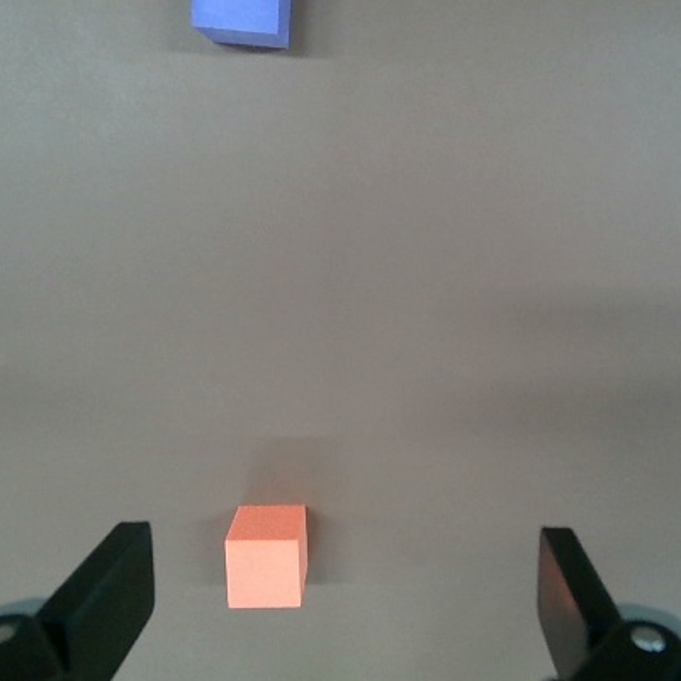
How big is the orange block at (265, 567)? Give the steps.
Actual size ≈ 8.2 cm
Edges: (265, 506), (265, 607)
Size in pixels = 607 - 506 = 101 px
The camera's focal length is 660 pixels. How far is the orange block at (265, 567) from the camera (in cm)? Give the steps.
Distance = focal length × actual size / size in pixels = 660 × 8.2 / 101 = 53.6 cm
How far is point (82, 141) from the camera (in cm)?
51.8
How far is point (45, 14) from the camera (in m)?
0.50
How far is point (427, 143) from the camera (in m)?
0.53
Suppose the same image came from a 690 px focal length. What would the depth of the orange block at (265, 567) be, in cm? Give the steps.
Distance = focal length × actual size / size in pixels = 690 × 8.2 / 101 = 56.0 cm
